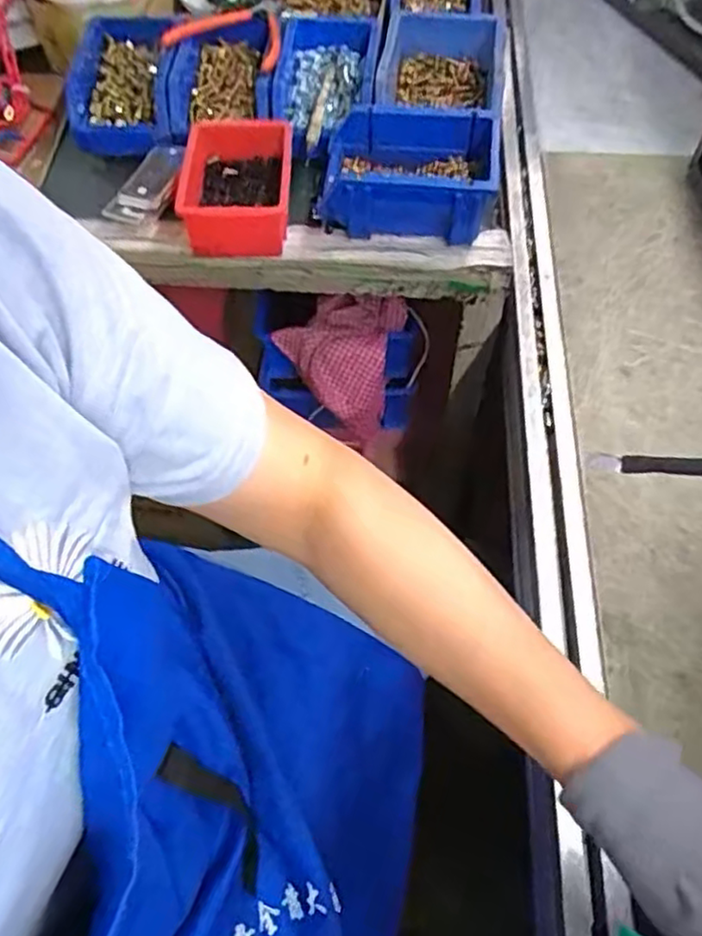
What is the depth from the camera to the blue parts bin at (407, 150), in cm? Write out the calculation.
Edges: (324, 177), (500, 177)
Physical size parallel to the image plane ≈ 16.4 cm
Size in the image = 500 - 324 = 176 px
Focal length ≈ 680 px
Distance = focal length × physical size / size in the image = 680 × 16.4 / 176 = 63.4 cm
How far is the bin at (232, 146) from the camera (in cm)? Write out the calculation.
Edges: (232, 120), (232, 257)
Physical size parallel to the image plane ≈ 13.1 cm
Size in the image = 257 - 120 = 137 px
Distance = focal length × physical size / size in the image = 680 × 13.1 / 137 = 65.0 cm
